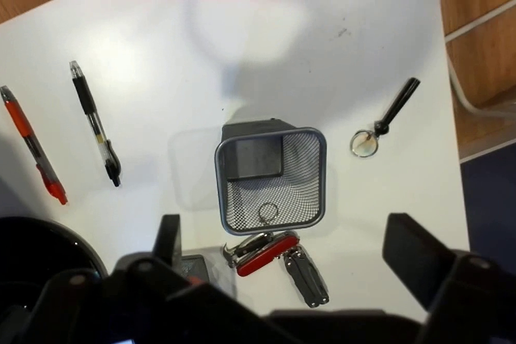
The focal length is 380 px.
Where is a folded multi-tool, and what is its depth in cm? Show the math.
Pixel: (306, 276)
Edge pixels: (294, 283), (318, 270)
Apparent span = √((318 - 294)² + (283 - 270)²) = 27 px
True span ≈ 3.6 cm
Depth = focal length · true span / apparent span = 380 · 3.6 / 27 = 50.7 cm
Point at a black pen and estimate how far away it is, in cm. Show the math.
Pixel: (93, 120)
Edge pixels: (73, 61), (120, 185)
Apparent span = √((120 - 73)² + (185 - 61)²) = 133 px
True span ≈ 14.3 cm
Depth = focal length · true span / apparent span = 380 · 14.3 / 133 = 40.9 cm
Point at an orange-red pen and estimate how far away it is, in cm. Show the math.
Pixel: (32, 144)
Edge pixels: (1, 86), (63, 204)
Apparent span = √((63 - 1)² + (204 - 86)²) = 133 px
True span ≈ 14.3 cm
Depth = focal length · true span / apparent span = 380 · 14.3 / 133 = 40.9 cm
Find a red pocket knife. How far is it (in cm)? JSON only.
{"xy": [268, 254], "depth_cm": 47.6}
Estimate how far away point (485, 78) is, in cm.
121.8
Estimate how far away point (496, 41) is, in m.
1.173
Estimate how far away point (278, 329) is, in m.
0.080
